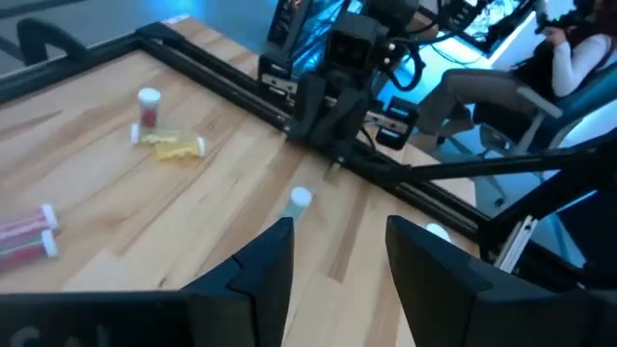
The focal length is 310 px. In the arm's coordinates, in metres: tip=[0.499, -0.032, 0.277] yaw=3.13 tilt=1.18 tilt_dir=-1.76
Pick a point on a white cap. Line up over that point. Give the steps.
White cap: at (301, 193)
Going straight down, the gripper lands: below the image
Offset right in the image ≈ 0.063 m
Offset up in the image ≈ 0.214 m
Image right, in the arm's axes = (cos(yaw), sin(yaw)) = (cos(3.13), sin(3.13)) = (-1.000, 0.012)
Image up, in the arm's axes = (-sin(yaw), cos(yaw)) = (-0.012, -1.000)
Move = offset right × image right + offset up × image up = 0.063 × (-1.000, 0.012) + 0.214 × (-0.012, -1.000) = (-0.066, -0.213) m
Goal = tip + move = (0.499, -0.032) + (-0.066, -0.213) = (0.433, -0.245) m
Distance to move = √((-0.066)² + (-0.213)²) = 0.223 m
Lined up before moving (within 0.02 m)? 0.223 ≥ 0.02, so no
